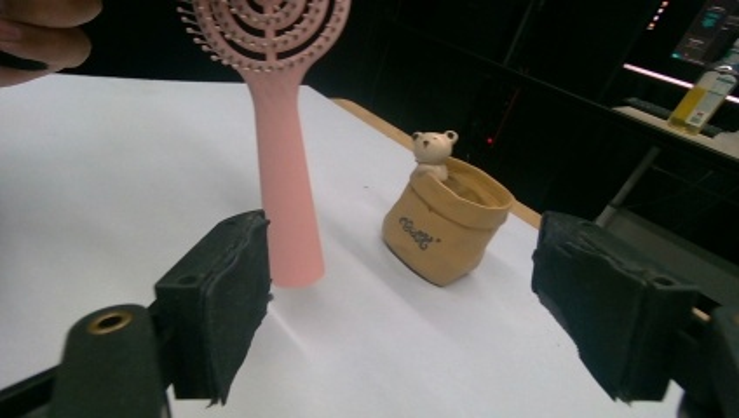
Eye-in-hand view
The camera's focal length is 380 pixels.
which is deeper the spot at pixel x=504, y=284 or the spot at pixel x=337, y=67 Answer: The spot at pixel x=337, y=67.
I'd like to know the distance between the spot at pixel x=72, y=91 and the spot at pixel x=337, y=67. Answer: ~1.096 m.
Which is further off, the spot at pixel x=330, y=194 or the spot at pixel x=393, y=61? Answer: The spot at pixel x=393, y=61.
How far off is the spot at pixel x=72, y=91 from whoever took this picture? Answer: ~0.390 m.
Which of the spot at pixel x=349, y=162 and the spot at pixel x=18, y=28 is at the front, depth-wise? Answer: The spot at pixel x=18, y=28.
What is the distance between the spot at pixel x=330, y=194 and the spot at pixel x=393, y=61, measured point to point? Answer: ~1.429 m.
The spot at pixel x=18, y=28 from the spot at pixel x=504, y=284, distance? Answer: ~0.339 m.
